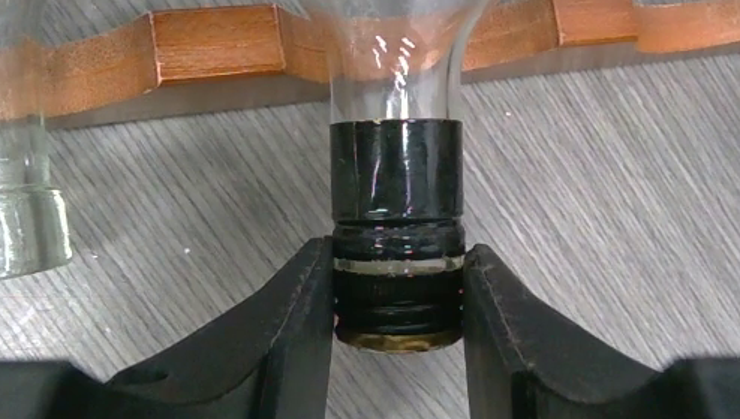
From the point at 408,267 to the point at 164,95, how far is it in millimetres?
63

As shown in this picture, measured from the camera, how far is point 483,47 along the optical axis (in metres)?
0.16

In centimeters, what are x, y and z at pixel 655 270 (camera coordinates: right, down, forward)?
(9.5, 2.0, 21.0)

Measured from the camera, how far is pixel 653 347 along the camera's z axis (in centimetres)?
20.8

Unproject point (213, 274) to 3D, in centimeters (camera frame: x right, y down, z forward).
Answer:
(-4.0, 1.6, 16.9)

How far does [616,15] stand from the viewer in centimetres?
16.5

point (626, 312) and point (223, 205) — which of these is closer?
point (223, 205)

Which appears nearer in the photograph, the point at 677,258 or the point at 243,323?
the point at 243,323

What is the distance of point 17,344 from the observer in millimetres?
155

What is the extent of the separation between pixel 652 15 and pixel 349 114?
111 mm

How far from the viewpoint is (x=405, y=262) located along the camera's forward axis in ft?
0.43

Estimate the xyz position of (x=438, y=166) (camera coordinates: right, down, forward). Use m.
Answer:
(0.014, -0.009, 0.136)

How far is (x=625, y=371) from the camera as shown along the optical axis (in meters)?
0.08

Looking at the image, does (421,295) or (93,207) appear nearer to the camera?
(421,295)

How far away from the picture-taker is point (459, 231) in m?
0.14

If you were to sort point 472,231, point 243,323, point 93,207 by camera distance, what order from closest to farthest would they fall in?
point 243,323 → point 93,207 → point 472,231

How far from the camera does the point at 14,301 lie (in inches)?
6.11

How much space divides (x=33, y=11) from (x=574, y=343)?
11.9 cm

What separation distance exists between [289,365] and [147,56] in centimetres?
7.3

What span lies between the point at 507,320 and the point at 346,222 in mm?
50

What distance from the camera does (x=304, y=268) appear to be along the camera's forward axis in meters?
0.13

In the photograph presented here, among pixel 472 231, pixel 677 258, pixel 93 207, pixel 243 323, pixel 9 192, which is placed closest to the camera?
pixel 243 323

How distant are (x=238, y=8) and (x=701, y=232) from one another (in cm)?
17.2
